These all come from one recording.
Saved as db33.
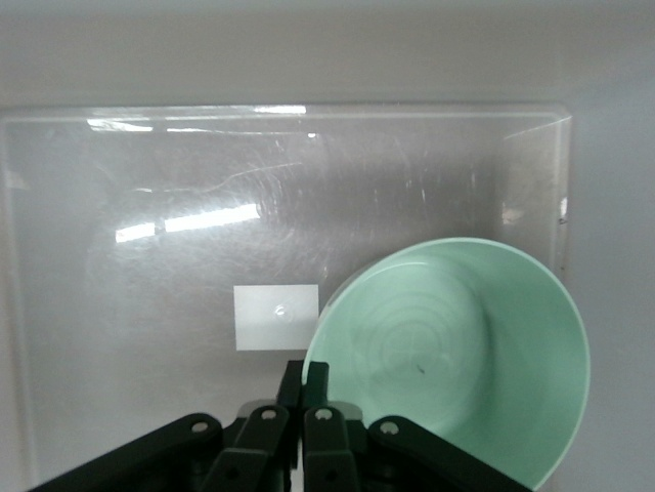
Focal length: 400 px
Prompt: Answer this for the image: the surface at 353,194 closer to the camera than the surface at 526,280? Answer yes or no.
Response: No

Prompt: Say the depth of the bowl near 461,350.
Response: Roughly 20.7 centimetres.

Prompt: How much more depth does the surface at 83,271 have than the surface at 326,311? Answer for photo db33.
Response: The surface at 83,271 is farther by 4.5 centimetres.

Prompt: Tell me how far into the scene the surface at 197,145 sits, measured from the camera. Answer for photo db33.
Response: That's 20.1 centimetres.

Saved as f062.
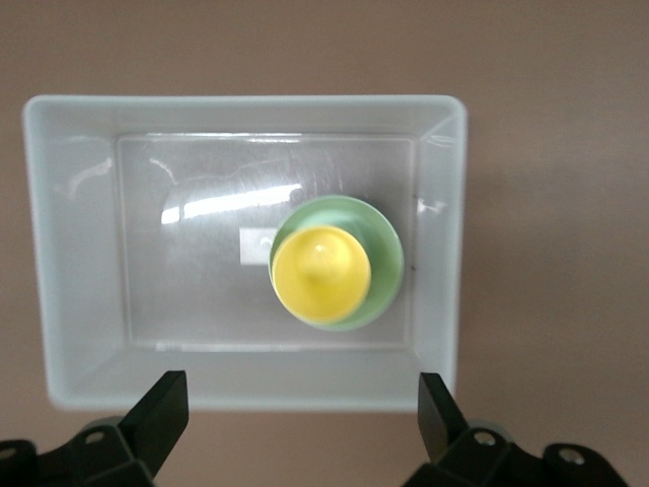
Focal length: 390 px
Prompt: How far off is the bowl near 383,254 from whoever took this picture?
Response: Roughly 34.5 centimetres from the viewpoint.

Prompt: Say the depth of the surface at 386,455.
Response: That's 42.1 centimetres.

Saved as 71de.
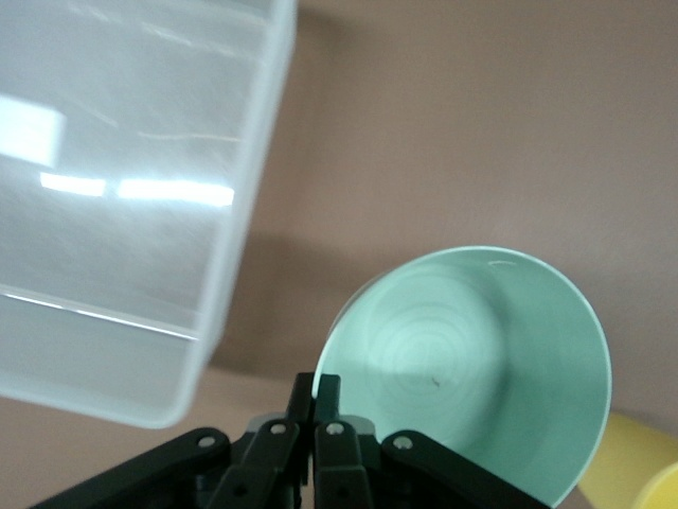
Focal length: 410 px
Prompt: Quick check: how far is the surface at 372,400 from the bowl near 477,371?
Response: That's roughly 5.5 centimetres.

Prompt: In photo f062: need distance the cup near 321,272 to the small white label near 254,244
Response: Straight line: 11.1 centimetres.

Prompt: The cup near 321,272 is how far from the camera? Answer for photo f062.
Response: 30.7 centimetres from the camera.

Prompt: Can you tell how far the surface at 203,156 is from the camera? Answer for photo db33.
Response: 20.2 centimetres or so.

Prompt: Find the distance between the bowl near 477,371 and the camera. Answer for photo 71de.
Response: It's about 20.6 centimetres away.

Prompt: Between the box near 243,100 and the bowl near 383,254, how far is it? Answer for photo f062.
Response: Straight line: 16.8 centimetres.

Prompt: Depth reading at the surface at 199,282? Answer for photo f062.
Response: Roughly 39.6 centimetres.

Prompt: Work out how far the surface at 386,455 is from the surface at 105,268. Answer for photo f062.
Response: Roughly 34.6 centimetres in a straight line.

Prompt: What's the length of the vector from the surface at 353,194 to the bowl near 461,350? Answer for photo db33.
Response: Roughly 9.9 centimetres in a straight line.

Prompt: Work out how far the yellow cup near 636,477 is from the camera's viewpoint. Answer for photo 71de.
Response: 23.0 centimetres.

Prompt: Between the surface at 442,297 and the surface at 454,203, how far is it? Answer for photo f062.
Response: The distance is about 7.7 centimetres.

